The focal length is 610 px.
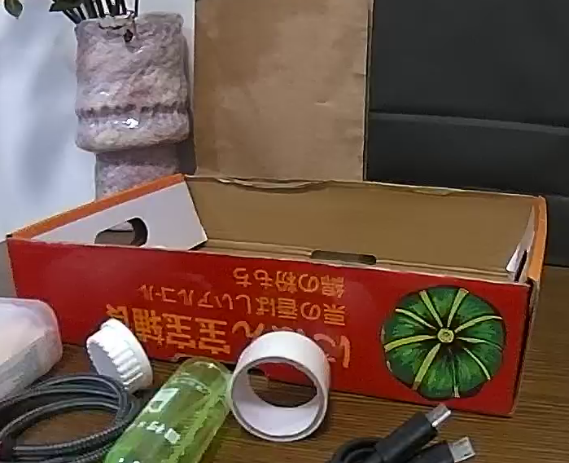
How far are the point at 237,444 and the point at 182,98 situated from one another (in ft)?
1.57

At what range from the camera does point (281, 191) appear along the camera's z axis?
537 millimetres

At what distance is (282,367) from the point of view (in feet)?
1.02

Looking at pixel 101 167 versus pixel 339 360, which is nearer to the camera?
pixel 339 360

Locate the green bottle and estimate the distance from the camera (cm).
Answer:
[173, 430], 22.7 cm

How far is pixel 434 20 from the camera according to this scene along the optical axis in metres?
0.51

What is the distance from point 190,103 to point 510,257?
405mm

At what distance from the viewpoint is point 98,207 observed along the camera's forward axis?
1.522ft

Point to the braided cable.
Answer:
(51, 426)

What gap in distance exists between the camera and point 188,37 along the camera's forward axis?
70.5cm

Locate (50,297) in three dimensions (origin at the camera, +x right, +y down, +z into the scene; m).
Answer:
(-0.153, 0.037, 0.370)

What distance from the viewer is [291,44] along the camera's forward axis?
605 mm

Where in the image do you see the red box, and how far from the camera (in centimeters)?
(295, 320), 29.9 centimeters

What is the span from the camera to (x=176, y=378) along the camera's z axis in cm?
26.4

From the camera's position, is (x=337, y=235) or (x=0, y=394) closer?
(x=0, y=394)

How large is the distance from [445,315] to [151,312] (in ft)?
0.54

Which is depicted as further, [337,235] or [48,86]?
[48,86]

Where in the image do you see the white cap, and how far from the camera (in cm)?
(120, 353), 29.4 cm

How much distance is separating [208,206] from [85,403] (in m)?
0.30

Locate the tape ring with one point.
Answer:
[283, 385]

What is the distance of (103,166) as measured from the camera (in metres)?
0.66

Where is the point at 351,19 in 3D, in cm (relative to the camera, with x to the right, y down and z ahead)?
(6.1, -21.5, 58.5)
